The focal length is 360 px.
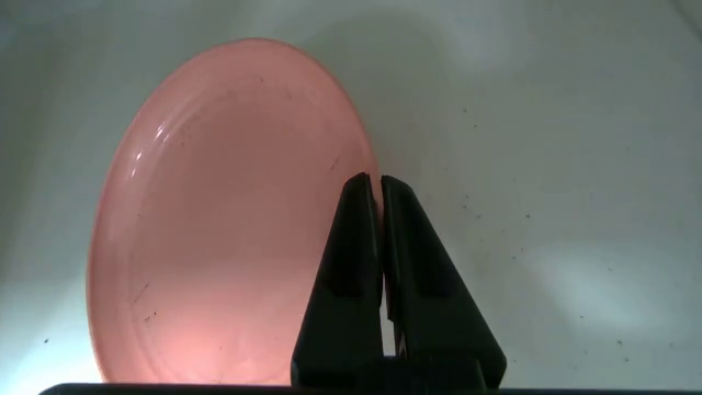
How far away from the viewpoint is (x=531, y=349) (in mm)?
127

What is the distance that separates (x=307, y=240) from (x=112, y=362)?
12.5cm

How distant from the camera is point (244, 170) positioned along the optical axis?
179 millimetres

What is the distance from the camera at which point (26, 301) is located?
23.0cm

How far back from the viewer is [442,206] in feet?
0.56

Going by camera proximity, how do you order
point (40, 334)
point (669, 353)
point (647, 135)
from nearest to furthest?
point (669, 353) < point (647, 135) < point (40, 334)

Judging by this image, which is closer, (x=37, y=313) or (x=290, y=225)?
(x=290, y=225)

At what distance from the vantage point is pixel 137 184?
0.20m

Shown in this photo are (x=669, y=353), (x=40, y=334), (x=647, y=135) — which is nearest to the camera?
(x=669, y=353)

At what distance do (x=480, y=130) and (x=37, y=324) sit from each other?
11.21 inches

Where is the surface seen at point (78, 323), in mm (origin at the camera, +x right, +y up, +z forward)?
(-160, -75, 207)

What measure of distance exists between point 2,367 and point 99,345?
78 mm

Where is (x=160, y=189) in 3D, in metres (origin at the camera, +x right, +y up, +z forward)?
(-0.107, 0.004, 0.200)

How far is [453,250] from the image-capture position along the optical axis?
0.16m

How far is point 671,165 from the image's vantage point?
147 millimetres

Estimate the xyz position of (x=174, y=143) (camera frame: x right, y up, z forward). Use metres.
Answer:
(-0.097, 0.029, 0.196)

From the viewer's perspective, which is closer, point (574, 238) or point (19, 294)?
point (574, 238)

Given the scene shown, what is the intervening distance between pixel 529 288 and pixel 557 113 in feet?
0.30

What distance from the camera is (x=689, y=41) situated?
0.524 ft

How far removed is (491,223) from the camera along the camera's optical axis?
6.25 inches

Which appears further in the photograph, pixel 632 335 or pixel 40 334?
pixel 40 334

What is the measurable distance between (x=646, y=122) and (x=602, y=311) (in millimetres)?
91

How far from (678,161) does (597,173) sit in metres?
0.03
